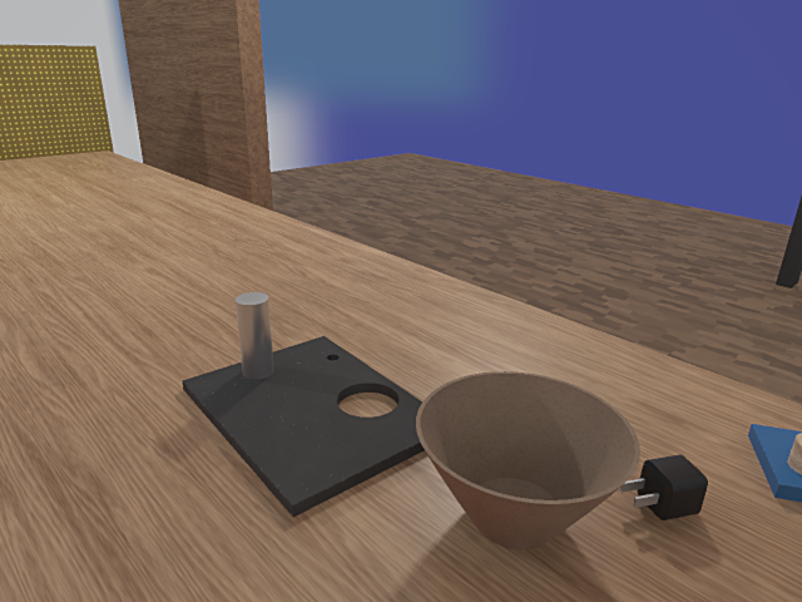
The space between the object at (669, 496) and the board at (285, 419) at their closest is 4.4 inches.
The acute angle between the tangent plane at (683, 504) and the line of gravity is 0 degrees.
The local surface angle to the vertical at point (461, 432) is 29 degrees.
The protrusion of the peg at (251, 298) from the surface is 2.5 inches.
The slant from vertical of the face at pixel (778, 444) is 90 degrees.
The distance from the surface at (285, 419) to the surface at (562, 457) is 7.3 inches.
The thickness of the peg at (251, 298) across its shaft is 1.0 inches.
